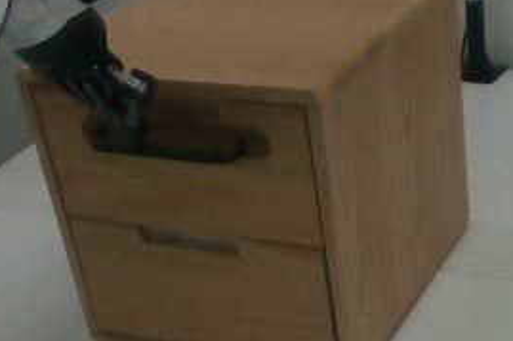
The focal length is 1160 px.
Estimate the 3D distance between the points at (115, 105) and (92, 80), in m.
0.041
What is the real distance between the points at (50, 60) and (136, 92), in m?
0.079
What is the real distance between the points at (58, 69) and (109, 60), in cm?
4.7
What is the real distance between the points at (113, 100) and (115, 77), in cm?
4.6
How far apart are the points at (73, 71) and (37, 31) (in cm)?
6.0
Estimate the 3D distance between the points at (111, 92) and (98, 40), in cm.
6.0
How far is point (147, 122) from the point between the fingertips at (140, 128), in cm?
1.9
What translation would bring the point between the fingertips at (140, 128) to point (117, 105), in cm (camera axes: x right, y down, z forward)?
-1.2, -1.1, -6.0
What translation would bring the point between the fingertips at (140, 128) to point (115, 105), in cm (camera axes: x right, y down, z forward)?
-1.3, -1.0, -6.2
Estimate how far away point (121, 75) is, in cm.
98.8
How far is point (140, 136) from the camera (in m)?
1.087
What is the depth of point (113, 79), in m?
0.985
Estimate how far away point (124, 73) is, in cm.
98.9
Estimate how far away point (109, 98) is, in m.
1.029
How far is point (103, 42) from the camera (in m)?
0.969
